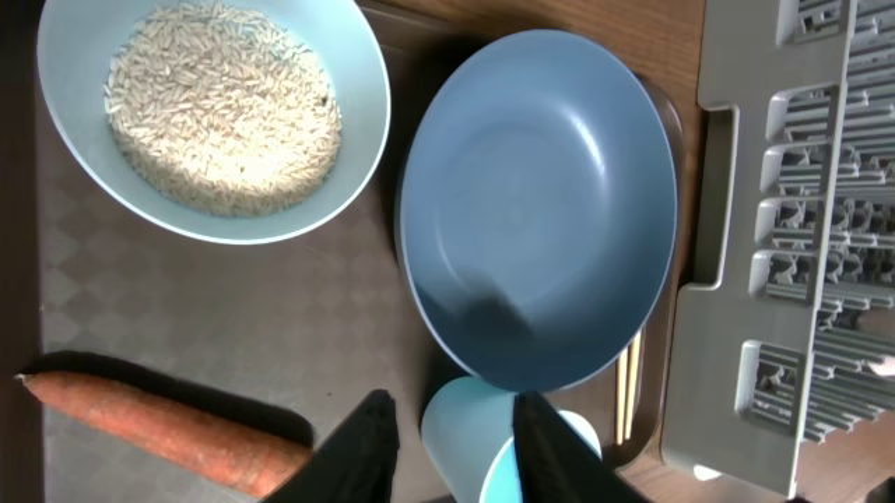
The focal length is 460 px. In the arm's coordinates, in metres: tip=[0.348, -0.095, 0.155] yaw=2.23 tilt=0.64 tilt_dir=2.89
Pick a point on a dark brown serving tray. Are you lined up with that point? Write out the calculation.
Dark brown serving tray: at (281, 326)
Where the gripper would land if it went straight down: (290, 294)
Error right in the image ≈ -0.005 m
Error up in the image ≈ -0.016 m
Image right, in the arm's axes = (cos(yaw), sin(yaw)) = (cos(2.23), sin(2.23)) = (-0.612, 0.790)
Image up, in the arm's axes = (-sin(yaw), cos(yaw)) = (-0.790, -0.612)
Move = error right · image right + error up · image up = -0.005 · (-0.612, 0.790) + (-0.016) · (-0.790, -0.612) = (0.016, 0.006) m
Target = tip + move = (0.348, -0.095) + (0.016, 0.006) = (0.364, -0.089) m
Distance to move = √(0.016² + 0.006²) = 0.017 m
Lined up (within 0.02 m)? 0.017 < 0.02, so yes
